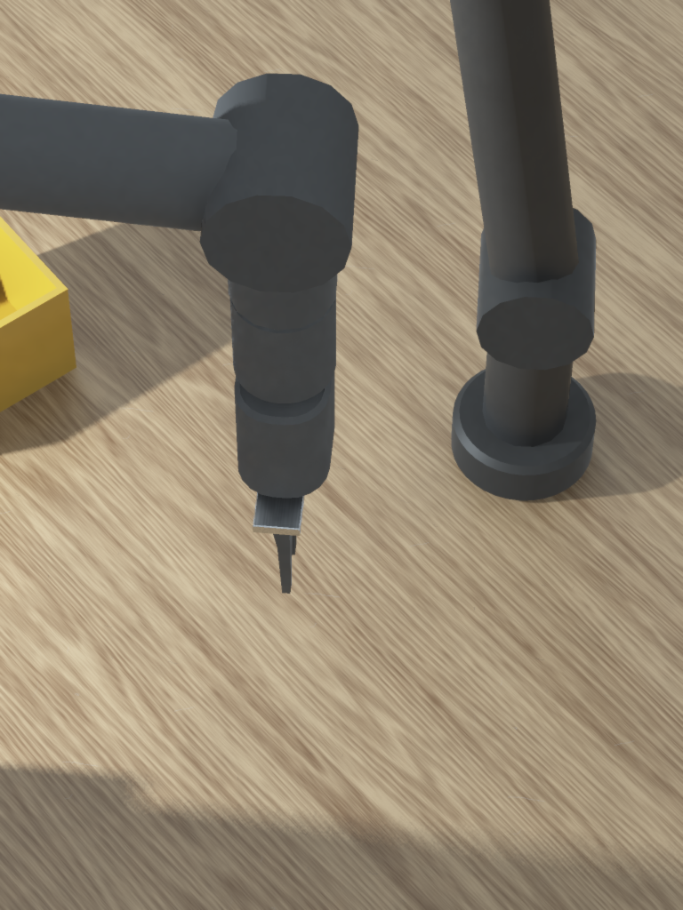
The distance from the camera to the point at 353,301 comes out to 6 ft.
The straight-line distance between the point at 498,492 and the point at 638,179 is 1 ft.
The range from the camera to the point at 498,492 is 6 ft.
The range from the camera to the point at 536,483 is 6 ft.
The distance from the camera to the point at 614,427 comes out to 6 ft.
